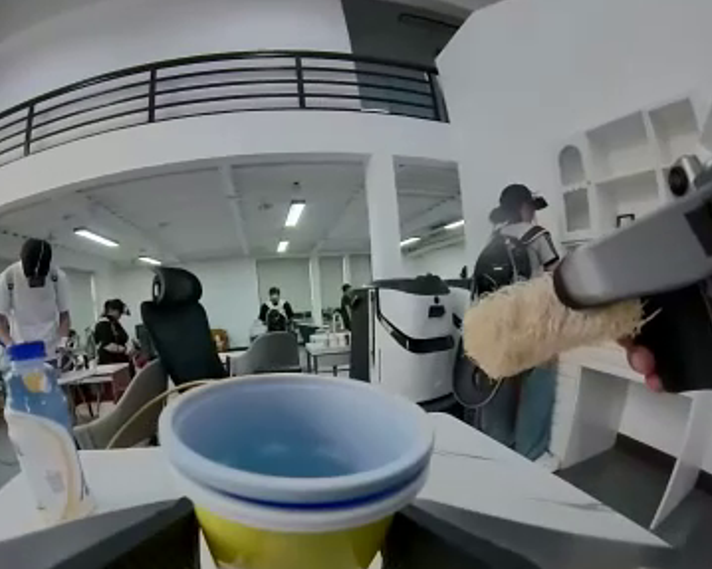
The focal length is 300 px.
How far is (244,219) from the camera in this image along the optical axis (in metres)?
4.515

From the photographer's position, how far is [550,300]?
138 millimetres

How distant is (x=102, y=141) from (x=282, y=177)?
1977 mm

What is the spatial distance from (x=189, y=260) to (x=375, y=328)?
165.47 inches

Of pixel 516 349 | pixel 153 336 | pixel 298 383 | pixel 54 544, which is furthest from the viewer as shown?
pixel 153 336

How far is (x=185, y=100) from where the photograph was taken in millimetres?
2619

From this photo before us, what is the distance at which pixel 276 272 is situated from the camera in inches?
201.49

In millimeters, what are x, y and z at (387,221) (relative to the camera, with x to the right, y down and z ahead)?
(305, -605, 2956)

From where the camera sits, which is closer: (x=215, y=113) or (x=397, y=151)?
(x=215, y=113)

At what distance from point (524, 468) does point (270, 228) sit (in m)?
4.999

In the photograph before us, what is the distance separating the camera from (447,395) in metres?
2.037

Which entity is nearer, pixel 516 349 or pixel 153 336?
pixel 516 349

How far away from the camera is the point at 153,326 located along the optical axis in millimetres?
848

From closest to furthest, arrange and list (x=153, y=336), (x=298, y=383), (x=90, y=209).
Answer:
1. (x=298, y=383)
2. (x=153, y=336)
3. (x=90, y=209)

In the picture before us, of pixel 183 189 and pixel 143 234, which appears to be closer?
pixel 183 189

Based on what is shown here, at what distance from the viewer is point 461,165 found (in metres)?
3.192

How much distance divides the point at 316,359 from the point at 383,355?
0.937 m

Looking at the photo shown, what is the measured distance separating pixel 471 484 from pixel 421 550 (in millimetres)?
299

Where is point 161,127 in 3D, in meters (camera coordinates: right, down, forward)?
(-1.695, -1.569, 2.377)

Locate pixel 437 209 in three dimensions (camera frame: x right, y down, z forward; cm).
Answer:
(128.0, -119.4, 487.2)

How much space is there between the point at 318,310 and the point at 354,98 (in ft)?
10.620

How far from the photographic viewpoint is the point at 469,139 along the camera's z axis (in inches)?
118.28

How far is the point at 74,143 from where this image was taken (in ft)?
6.892
